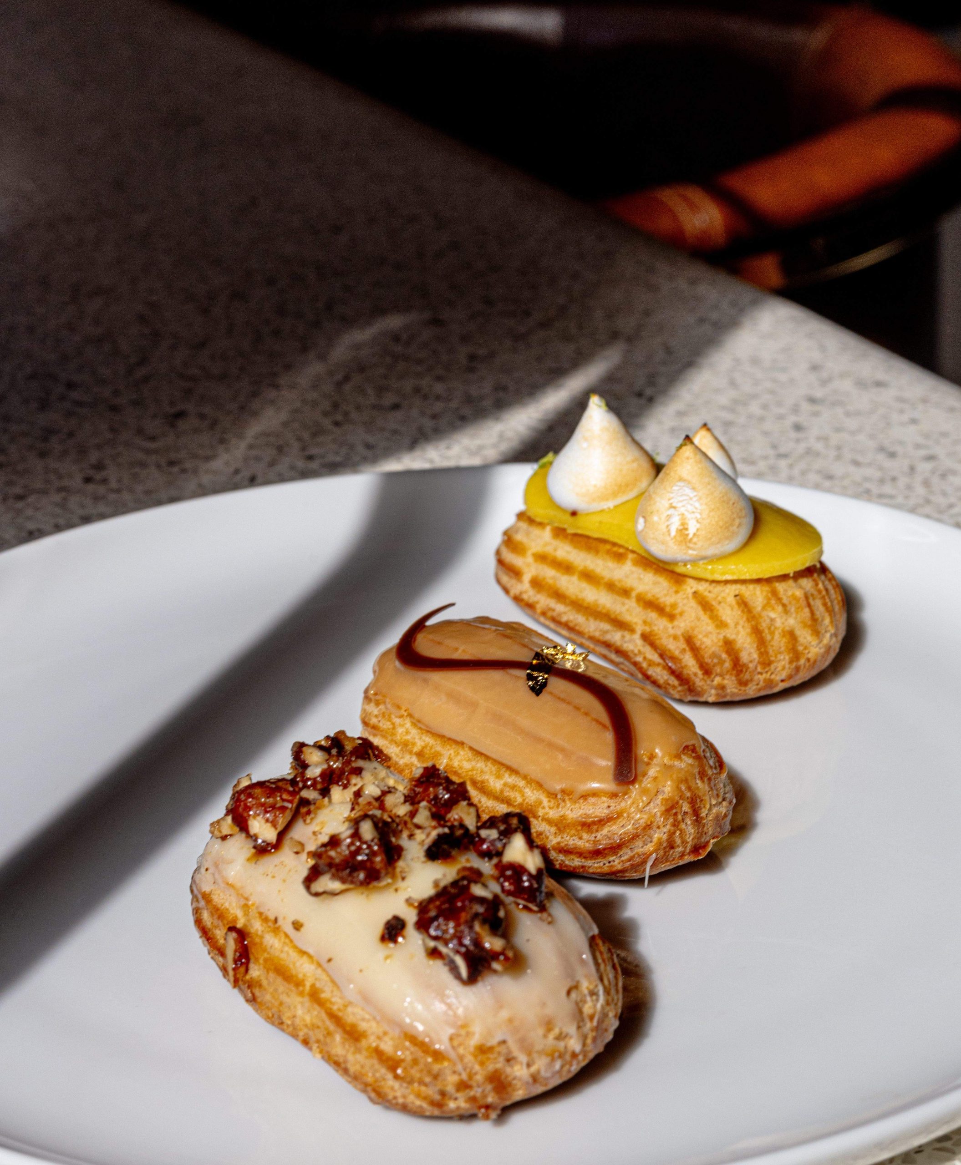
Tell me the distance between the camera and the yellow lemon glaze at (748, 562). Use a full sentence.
The distance between the lens and the yellow lemon glaze at (748, 562) is 41.4 cm.
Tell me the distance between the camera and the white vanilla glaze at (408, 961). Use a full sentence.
The distance between the lens and the white vanilla glaze at (408, 961) is 31.4 cm.
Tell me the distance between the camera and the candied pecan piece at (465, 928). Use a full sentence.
The distance between the lens and the candied pecan piece at (465, 928) is 31.0 cm.
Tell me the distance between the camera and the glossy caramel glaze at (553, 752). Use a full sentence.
The distance between the lens and the glossy caramel glaze at (553, 752) is 36.3 cm.
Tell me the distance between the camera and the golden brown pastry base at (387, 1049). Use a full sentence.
The distance between the lens and the golden brown pastry base at (387, 1049) is 31.3 cm.
